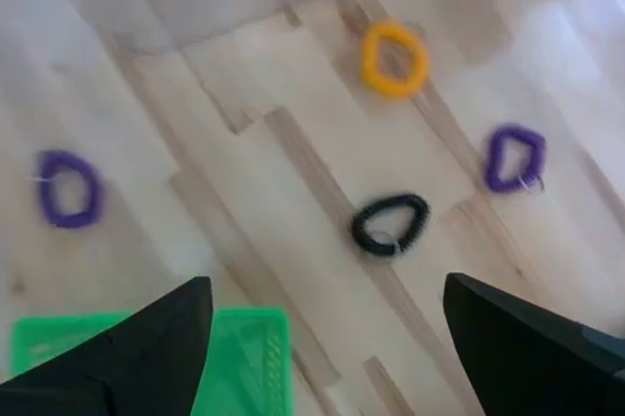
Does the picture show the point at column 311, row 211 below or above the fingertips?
above
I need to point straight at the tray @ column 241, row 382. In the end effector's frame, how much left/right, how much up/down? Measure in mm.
50 millimeters left, 144 millimeters down
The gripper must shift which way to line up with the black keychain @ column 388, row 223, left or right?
right
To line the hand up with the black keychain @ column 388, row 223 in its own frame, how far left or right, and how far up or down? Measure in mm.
54 millimeters right, 46 millimeters down
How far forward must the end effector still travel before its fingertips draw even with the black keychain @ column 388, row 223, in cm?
about 18.2 centimeters
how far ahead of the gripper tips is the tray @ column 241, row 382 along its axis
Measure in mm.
about 131 millimeters
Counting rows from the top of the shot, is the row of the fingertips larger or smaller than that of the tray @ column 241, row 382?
smaller
